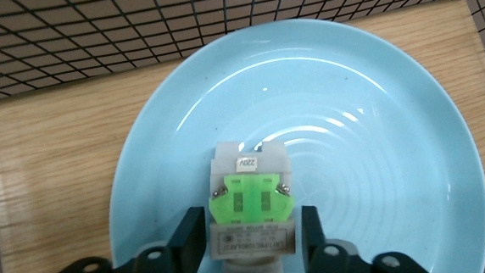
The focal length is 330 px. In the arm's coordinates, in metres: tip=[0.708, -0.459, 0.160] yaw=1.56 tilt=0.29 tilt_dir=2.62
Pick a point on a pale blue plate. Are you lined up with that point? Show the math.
Pale blue plate: pixel (381, 147)
Going straight down, the gripper lands at: (253, 224)
Gap right in the image ~ 0.072 m
Gap up in the image ~ 0.037 m
Image right, in the arm's axes = (cos(yaw), sin(yaw)) = (cos(1.56), sin(1.56)) = (0.011, 1.000)
Image up, in the arm's axes = (-sin(yaw), cos(yaw)) = (-1.000, 0.011)
Move = gap right * image right + gap up * image up = 0.072 * (0.011, 1.000) + 0.037 * (-1.000, 0.011) = (-0.036, 0.072) m
Goal = tip + move = (0.708, -0.459) + (-0.036, 0.072) = (0.672, -0.387) m
Distance to move = sqrt((-0.036)**2 + 0.072**2) = 0.080 m
Lined up (within 0.02 m)? 0.080 >= 0.02, so no
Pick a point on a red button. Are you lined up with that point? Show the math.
Red button: pixel (252, 203)
Going straight down, the gripper lands at: (253, 224)
Gap right in the image ~ -0.003 m
Gap up in the image ~ 0.014 m
Image right, in the arm's axes = (cos(yaw), sin(yaw)) = (cos(1.56), sin(1.56)) = (0.011, 1.000)
Image up, in the arm's axes = (-sin(yaw), cos(yaw)) = (-1.000, 0.011)
Move = gap right * image right + gap up * image up = -0.003 * (0.011, 1.000) + 0.014 * (-1.000, 0.011) = (-0.014, -0.003) m
Goal = tip + move = (0.708, -0.459) + (-0.014, -0.003) = (0.694, -0.462) m
Distance to move = sqrt((-0.014)**2 + (-0.003)**2) = 0.014 m
Lined up (within 0.02 m)? 0.014 < 0.02, so yes
